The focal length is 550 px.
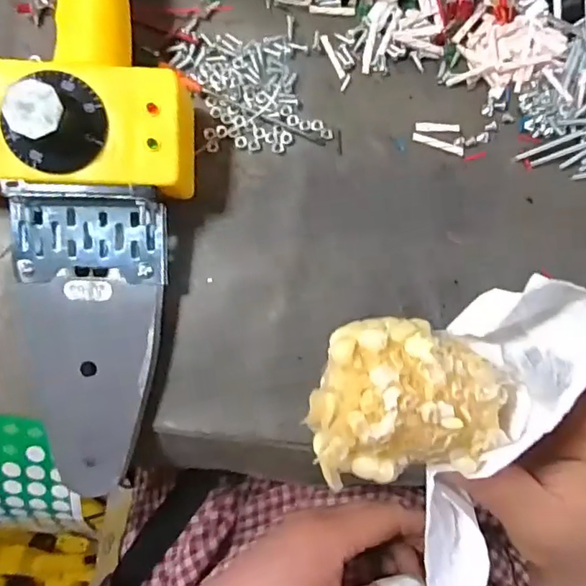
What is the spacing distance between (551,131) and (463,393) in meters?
0.234

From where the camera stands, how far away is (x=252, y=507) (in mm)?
416

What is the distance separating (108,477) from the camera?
0.310 m

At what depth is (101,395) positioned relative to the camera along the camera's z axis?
0.311 m

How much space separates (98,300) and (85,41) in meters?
0.134

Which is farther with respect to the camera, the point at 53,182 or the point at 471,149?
the point at 471,149

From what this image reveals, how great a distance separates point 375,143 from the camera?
333 mm

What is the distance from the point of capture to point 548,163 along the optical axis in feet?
1.066

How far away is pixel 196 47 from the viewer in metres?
0.345

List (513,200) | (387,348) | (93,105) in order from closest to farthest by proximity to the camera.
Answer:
(387,348)
(93,105)
(513,200)

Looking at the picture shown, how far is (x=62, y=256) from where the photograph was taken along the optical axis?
311 millimetres

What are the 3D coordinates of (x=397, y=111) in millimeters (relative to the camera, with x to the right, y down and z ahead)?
(65, -111, 335)

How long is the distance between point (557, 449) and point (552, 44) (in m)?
0.256

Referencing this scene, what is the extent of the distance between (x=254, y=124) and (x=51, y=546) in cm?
98.9

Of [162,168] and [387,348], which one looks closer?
[387,348]

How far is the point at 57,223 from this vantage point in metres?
0.309

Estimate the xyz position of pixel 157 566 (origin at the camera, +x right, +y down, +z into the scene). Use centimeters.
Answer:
(-9.9, 20.4, 41.5)

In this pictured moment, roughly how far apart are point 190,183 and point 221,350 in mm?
97

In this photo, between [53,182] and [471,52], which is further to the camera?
[471,52]

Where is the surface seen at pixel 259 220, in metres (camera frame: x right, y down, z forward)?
(-0.019, -0.042, 0.331)

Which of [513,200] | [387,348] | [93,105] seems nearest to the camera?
[387,348]

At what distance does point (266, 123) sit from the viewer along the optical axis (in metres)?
0.337

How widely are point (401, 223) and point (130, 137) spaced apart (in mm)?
154
